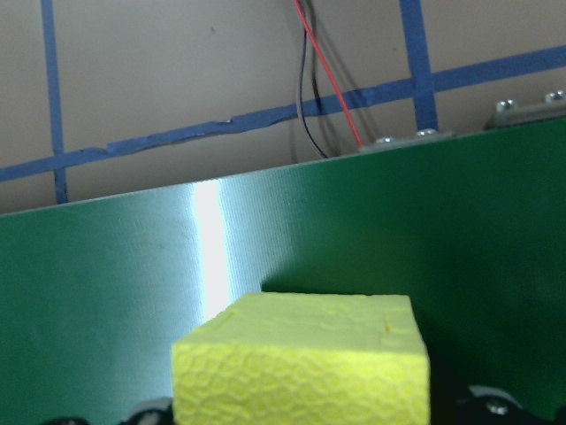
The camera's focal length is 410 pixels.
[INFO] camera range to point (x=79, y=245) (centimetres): 18
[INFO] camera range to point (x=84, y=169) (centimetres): 26
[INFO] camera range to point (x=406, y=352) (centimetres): 10
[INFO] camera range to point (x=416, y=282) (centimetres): 15
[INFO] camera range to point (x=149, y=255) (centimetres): 17
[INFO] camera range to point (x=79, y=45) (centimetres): 26
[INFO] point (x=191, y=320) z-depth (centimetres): 17
